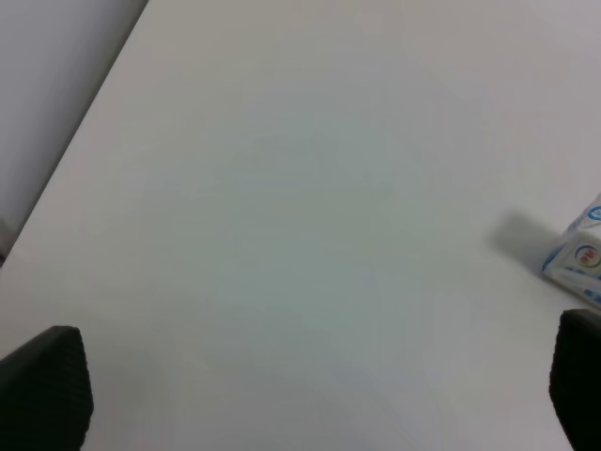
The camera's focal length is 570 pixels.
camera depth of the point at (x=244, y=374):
36 centimeters
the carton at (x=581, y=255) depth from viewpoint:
37 centimeters
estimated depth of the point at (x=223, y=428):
34 centimeters
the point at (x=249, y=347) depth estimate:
37 centimeters
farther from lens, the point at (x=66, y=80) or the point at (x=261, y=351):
the point at (x=66, y=80)
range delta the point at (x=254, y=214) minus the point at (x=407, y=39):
-10 centimeters
